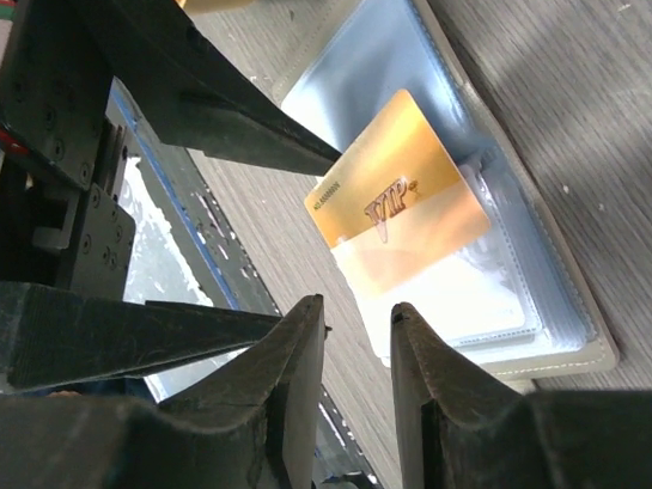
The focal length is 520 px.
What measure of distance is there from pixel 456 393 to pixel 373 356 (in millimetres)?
199

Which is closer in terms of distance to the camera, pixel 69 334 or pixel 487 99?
pixel 69 334

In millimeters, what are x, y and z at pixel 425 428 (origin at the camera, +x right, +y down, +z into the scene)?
(14, 26, 72)

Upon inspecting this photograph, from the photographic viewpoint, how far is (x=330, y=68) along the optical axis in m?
0.217

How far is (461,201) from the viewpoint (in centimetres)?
16.3

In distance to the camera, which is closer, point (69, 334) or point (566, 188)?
point (69, 334)

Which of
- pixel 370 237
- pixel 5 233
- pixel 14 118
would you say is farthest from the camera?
pixel 370 237

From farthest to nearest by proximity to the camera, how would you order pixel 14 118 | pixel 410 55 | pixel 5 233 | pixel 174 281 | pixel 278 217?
pixel 174 281 → pixel 278 217 → pixel 410 55 → pixel 5 233 → pixel 14 118

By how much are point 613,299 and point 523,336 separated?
0.031 metres

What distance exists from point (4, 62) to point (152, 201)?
1.159ft

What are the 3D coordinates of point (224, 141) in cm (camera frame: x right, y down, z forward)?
(-3.8, -3.9, 19.8)

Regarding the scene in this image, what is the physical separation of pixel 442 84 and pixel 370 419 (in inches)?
8.10

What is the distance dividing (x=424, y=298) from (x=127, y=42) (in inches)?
5.03

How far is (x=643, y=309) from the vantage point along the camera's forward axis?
0.145 m

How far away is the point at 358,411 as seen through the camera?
31.4 centimetres

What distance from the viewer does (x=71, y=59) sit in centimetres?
14.1

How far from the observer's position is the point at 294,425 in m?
0.095

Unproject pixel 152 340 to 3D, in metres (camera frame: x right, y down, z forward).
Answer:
(-0.047, 0.026, 0.146)

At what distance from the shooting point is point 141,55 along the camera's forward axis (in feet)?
0.500

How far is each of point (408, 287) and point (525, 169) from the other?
65mm

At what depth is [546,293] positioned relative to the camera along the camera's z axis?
15.4cm

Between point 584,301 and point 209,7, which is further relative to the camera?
point 209,7

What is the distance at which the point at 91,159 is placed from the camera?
0.159 m
